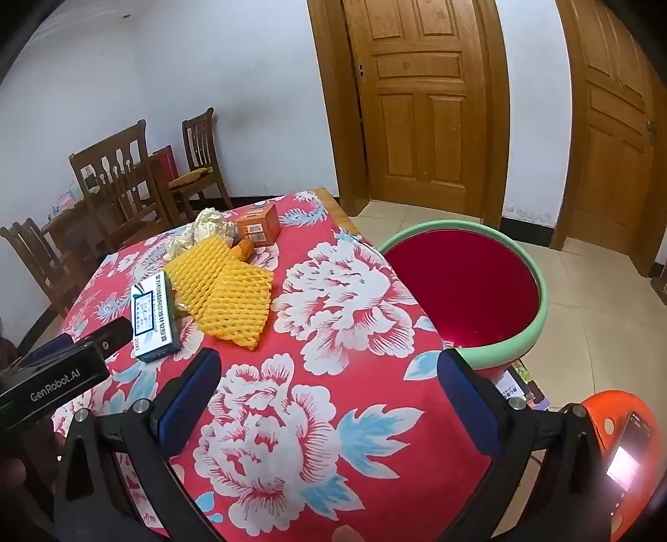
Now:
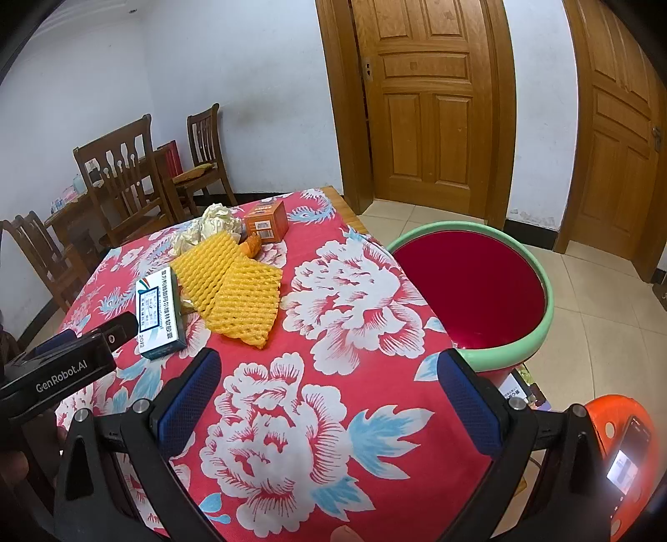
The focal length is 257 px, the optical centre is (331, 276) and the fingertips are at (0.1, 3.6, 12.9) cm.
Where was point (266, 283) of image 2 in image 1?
[257, 285]
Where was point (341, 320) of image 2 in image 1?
[331, 320]
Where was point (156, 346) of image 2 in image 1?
[151, 349]
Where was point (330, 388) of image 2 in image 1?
[319, 388]
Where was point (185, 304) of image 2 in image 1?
[179, 307]
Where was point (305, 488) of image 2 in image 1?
[295, 487]
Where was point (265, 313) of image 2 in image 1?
[256, 314]
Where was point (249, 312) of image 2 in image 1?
[240, 313]
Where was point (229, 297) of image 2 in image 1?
[221, 299]
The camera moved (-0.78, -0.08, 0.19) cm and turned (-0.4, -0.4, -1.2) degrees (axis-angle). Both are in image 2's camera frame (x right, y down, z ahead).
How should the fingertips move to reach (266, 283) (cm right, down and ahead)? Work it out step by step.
In image 1: (257, 285)
Lens distortion: small
Corrected for the turn = (257, 285) rotated by (0.4, 0.4, 1.2) degrees = (259, 282)
Shift in x = 259 - 266 = -7 px, too small to triangulate
Estimated depth ≈ 23.6 cm
Right of the camera = (x - centre x) * depth / focal length = (266 - 331) * 23.6 / 257 = -6.0 cm
Down from the camera = (y - centre y) * depth / focal length = (283 - 276) * 23.6 / 257 = 0.6 cm
Offset = (right, down, depth) - fingertips = (-6.0, 0.6, 23.6) - (0.1, 3.6, 12.9) = (-6.1, -3.0, 10.7) cm
Would closing now pinch that exact spot? no
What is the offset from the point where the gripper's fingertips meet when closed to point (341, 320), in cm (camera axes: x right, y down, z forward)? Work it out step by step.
In image 1: (331, 320)
Lens distortion: small
Corrected for the turn = (331, 320) rotated by (0.4, 0.4, 1.2) degrees = (332, 318)
Shift in x = 332 - 341 = -9 px, too small to triangulate
Estimated depth ≈ 22.1 cm
Right of the camera = (x - centre x) * depth / focal length = (341 - 331) * 22.1 / 257 = 0.9 cm
Down from the camera = (y - centre y) * depth / focal length = (320 - 276) * 22.1 / 257 = 3.8 cm
Offset = (right, down, depth) - fingertips = (0.9, 3.8, 22.1) - (0.1, 3.6, 12.9) = (0.8, 0.2, 9.2) cm
Would closing now pinch that exact spot? no
